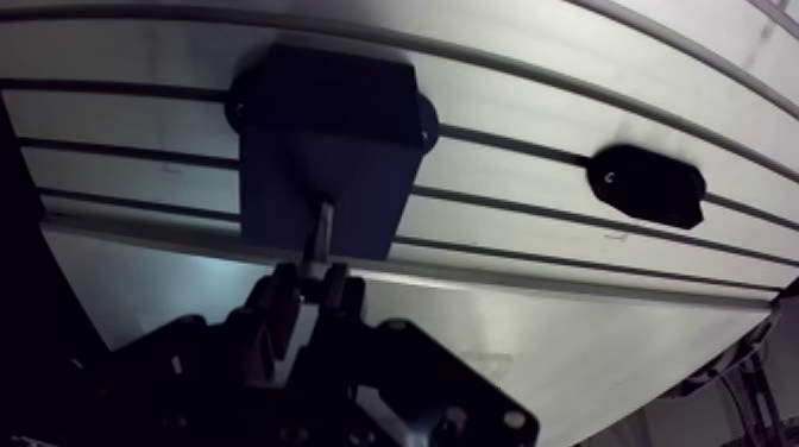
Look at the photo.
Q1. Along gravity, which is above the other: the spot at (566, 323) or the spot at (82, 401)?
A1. spot at (82, 401)

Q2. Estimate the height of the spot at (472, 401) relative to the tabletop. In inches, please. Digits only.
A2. 7.0

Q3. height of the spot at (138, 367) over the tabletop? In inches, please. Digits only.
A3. 6.6

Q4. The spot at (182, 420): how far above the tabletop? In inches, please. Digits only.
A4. 7.4

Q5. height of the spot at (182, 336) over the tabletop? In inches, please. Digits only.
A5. 6.1

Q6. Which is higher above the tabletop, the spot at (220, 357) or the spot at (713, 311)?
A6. spot at (220, 357)

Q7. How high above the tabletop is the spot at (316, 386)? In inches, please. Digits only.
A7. 6.8

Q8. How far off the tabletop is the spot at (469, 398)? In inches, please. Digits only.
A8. 6.9

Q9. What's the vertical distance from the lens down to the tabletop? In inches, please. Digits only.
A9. 8.5

